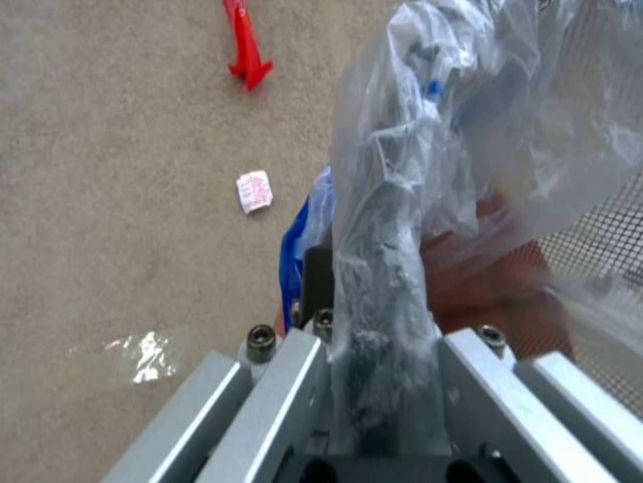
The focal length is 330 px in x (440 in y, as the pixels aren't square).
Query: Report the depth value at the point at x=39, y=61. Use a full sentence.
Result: Measured from the camera, the point at x=39, y=61 is 46.2 cm away.
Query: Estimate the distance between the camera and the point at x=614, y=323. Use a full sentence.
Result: Measured from the camera, the point at x=614, y=323 is 18.2 cm away.
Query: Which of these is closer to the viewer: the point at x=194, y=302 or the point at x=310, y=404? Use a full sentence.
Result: Between the point at x=194, y=302 and the point at x=310, y=404, the one that comes first in depth is the point at x=310, y=404.
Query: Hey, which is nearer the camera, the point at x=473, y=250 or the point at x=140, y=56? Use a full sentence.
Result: In the comparison between the point at x=473, y=250 and the point at x=140, y=56, the closer to the camera is the point at x=473, y=250.
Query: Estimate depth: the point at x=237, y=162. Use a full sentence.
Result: From the look of it, the point at x=237, y=162 is 49.3 cm from the camera.
